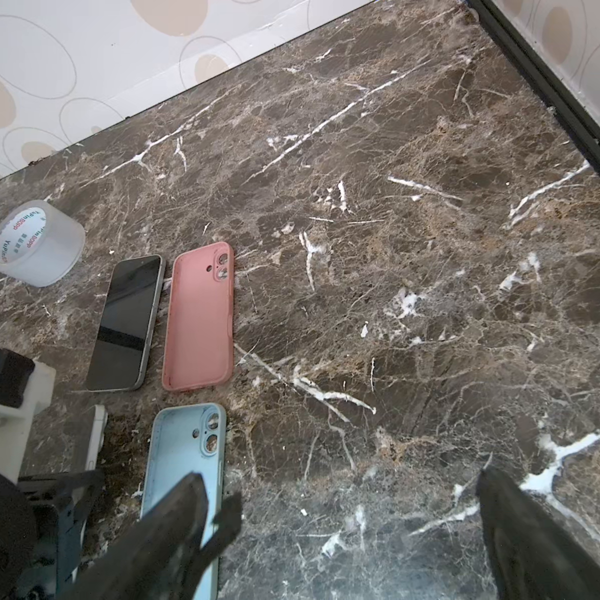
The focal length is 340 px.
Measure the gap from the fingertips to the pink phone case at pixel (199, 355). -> 291 millimeters.
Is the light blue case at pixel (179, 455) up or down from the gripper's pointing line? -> Down.
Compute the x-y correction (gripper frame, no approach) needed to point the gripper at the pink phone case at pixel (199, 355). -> Left 146 millimeters, then down 117 millimeters.
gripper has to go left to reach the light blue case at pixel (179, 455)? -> Yes.
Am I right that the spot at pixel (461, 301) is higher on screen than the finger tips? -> Yes.
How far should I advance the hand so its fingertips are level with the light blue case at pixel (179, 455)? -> 156 millimeters.
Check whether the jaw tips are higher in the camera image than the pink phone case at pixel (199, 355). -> No.
